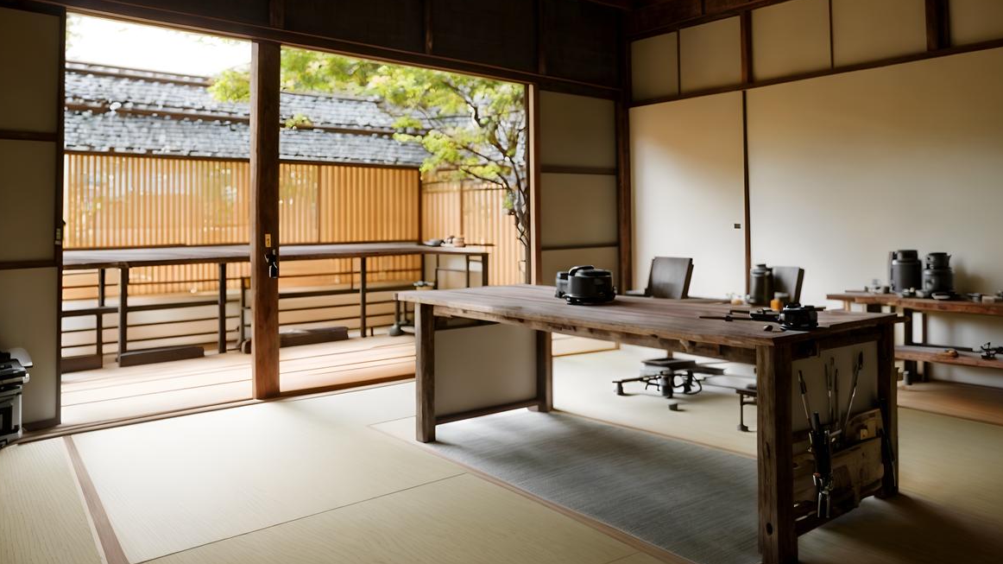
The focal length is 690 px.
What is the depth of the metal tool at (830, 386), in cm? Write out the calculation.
Edges: (830, 356), (834, 425)
Physical span across the view ≈ 28.1 cm
Apparent span = √((834 − 830)² + (425 − 356)²) = 69 px
Distance from the camera = focal length × physical span / apparent span = 690 × 28.1 / 69 = 281.0 cm
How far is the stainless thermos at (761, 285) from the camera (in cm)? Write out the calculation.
Edges: (761, 263), (761, 306)
Physical span across the view ≈ 31.9 cm
Apparent span = 306 − 263 = 43 px
Distance from the camera = focal length × physical span / apparent span = 690 × 31.9 / 43 = 511.9 cm
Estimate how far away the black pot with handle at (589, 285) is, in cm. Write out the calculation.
Edges: (555, 287), (615, 287)
Physical span across the view ≈ 31.6 cm
Apparent span = 615 − 555 = 60 px
Distance from the camera = focal length × physical span / apparent span = 690 × 31.6 / 60 = 363.4 cm
